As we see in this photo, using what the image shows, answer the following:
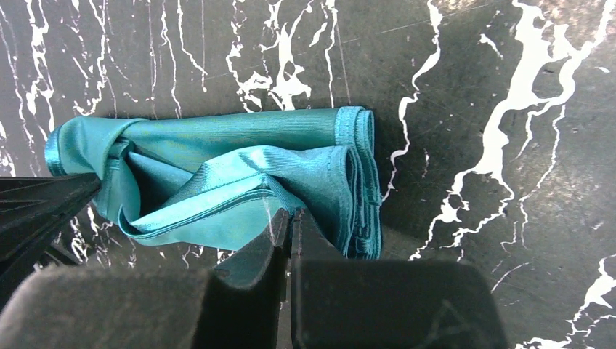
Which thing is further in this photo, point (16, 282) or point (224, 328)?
point (16, 282)

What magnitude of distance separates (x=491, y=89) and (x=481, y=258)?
7.7 cm

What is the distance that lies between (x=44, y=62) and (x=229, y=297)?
11.94 inches

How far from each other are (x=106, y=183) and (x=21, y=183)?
5.0 centimetres

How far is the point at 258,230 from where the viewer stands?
0.170 meters

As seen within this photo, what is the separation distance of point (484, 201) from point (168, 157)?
0.600 ft

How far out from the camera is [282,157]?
0.150 metres

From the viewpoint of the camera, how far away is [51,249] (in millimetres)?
394

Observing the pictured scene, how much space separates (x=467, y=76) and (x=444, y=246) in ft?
0.261

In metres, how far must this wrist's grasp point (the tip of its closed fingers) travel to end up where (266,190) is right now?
0.017

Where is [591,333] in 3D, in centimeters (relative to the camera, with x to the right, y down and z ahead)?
(12.4, 6.8, 13.7)

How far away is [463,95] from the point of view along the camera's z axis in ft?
0.410

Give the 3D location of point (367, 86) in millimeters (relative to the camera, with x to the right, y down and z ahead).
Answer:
(26, -41, 140)

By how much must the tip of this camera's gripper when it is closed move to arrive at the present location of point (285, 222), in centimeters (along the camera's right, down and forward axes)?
(-0.1, 0.0, -2.7)

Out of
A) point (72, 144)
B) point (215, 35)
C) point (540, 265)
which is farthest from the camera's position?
point (72, 144)

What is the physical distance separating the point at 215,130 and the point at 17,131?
10.90 inches

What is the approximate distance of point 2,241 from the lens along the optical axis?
0.584 ft

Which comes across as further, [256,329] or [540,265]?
[540,265]

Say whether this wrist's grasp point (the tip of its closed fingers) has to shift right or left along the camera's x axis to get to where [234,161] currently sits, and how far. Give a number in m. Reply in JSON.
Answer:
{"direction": "left", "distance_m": 0.030}

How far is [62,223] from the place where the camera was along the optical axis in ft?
0.696

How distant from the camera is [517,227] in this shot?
134 millimetres

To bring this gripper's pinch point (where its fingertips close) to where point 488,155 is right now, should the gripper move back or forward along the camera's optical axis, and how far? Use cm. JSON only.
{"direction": "back", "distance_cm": 2.0}

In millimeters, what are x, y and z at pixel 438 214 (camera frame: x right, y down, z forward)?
(61, 18, 148)

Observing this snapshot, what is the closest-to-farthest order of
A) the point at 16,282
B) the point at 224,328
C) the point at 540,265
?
1. the point at 224,328
2. the point at 540,265
3. the point at 16,282

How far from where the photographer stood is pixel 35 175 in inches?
13.19

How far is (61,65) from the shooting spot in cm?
23.7

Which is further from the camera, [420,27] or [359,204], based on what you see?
[359,204]
